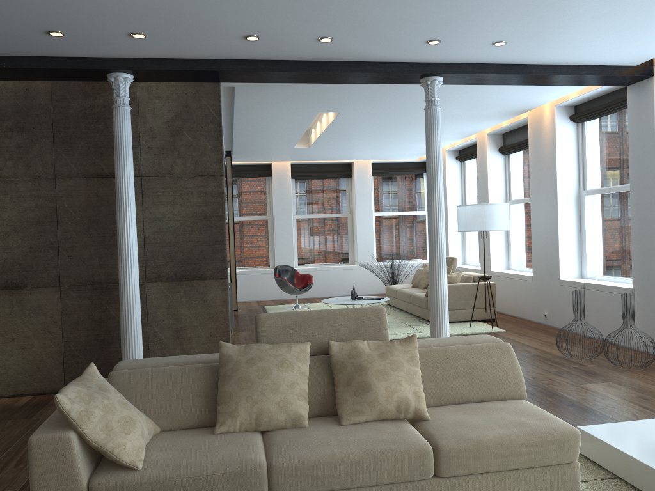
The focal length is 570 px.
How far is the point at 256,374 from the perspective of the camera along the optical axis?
9.81ft

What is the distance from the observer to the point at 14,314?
5209 millimetres

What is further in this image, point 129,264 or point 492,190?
point 492,190

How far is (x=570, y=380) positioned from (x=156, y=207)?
4.14 m

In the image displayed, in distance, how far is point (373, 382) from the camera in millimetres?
3032

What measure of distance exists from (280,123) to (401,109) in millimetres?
1758

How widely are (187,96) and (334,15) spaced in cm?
192

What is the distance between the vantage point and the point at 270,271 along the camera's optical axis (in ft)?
40.6

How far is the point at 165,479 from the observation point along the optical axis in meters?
2.48

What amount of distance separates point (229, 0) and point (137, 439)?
9.30 feet

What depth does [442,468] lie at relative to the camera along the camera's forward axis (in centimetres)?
269

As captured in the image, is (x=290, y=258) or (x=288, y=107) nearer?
(x=288, y=107)

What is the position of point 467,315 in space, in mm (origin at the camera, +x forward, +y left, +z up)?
(8368, -2062, -1033)

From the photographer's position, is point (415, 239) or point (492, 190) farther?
point (415, 239)

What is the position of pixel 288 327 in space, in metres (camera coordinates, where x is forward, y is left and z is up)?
(3.29, 0.22, -0.48)

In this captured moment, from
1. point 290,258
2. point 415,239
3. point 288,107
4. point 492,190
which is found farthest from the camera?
point 415,239

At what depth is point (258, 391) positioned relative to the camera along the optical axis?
294cm

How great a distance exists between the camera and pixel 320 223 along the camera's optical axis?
1289cm

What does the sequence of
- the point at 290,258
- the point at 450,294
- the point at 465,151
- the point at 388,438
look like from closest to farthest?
the point at 388,438 < the point at 450,294 < the point at 465,151 < the point at 290,258

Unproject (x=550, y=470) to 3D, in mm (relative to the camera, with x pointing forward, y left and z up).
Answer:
(2797, -1099, -1109)

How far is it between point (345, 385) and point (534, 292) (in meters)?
5.95

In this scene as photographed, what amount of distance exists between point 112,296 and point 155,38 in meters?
2.38

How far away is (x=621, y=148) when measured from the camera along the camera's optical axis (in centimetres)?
688
